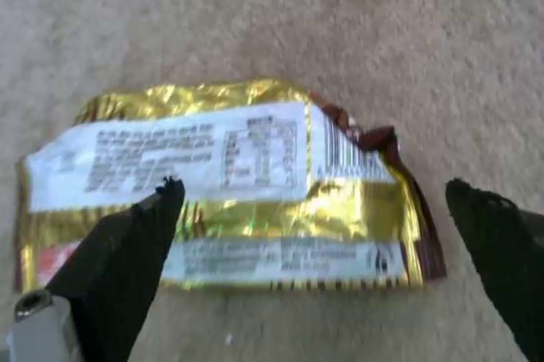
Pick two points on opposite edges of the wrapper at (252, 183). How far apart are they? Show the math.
Physical size ≈ 19.3 cm
Endpoints: (19, 185), (416, 183)
Size in the image = √((416 − 19)² + (185 − 183)²) = 397 px
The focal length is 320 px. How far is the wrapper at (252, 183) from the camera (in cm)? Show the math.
Depth = focal length × physical size / size in the image = 320 × 19.3 / 397 = 15.6 cm
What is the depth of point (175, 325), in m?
0.156
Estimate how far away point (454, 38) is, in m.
0.163
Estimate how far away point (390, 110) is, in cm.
16.1
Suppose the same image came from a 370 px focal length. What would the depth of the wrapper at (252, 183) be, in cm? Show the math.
Depth = focal length × physical size / size in the image = 370 × 19.3 / 397 = 18.0 cm
